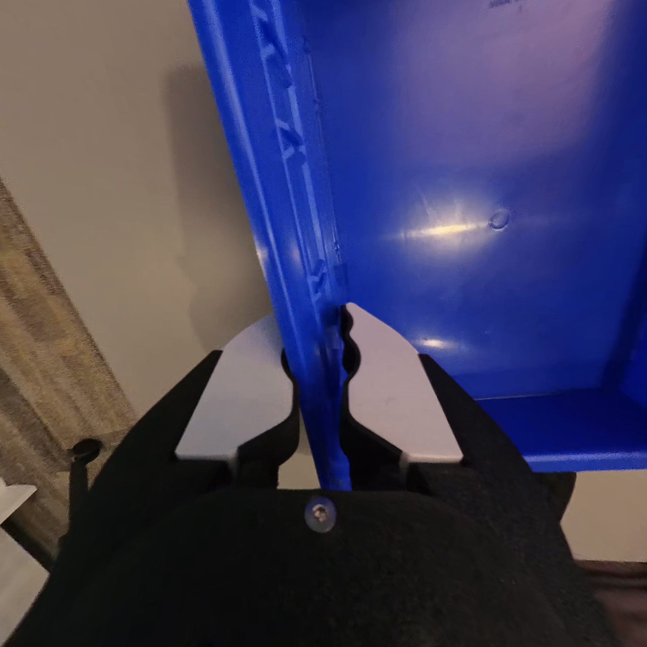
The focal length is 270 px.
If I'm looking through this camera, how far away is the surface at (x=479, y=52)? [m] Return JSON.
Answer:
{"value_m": 0.124}
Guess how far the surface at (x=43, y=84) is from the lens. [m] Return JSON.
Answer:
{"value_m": 0.142}
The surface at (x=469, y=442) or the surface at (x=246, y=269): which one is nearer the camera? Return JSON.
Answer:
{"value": "surface at (x=469, y=442)"}
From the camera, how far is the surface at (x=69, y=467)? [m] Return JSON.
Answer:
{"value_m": 1.515}
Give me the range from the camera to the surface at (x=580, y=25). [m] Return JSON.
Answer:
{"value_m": 0.119}
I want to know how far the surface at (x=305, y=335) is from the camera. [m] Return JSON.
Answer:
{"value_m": 0.095}
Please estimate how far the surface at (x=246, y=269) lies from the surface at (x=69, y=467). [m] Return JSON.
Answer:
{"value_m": 2.089}
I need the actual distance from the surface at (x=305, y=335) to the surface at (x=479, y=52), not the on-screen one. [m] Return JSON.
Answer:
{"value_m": 0.153}
